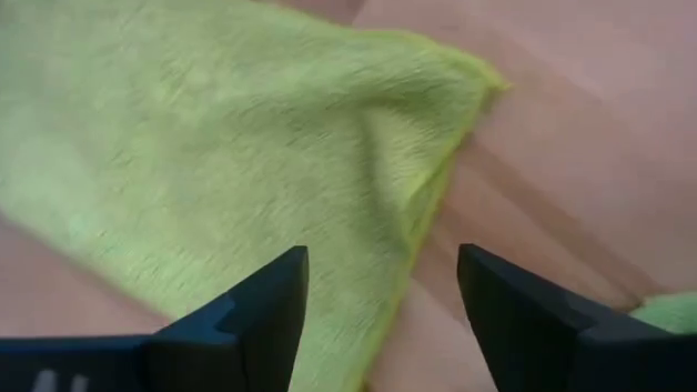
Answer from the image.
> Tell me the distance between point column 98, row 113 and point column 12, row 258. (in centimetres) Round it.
~10 cm.
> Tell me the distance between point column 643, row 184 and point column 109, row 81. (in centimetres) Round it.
~23 cm.
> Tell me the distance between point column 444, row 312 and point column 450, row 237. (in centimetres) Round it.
~3 cm.
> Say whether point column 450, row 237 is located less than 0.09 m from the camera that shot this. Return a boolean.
False
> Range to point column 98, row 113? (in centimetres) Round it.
~19 cm.
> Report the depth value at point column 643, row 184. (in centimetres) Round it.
~11 cm.
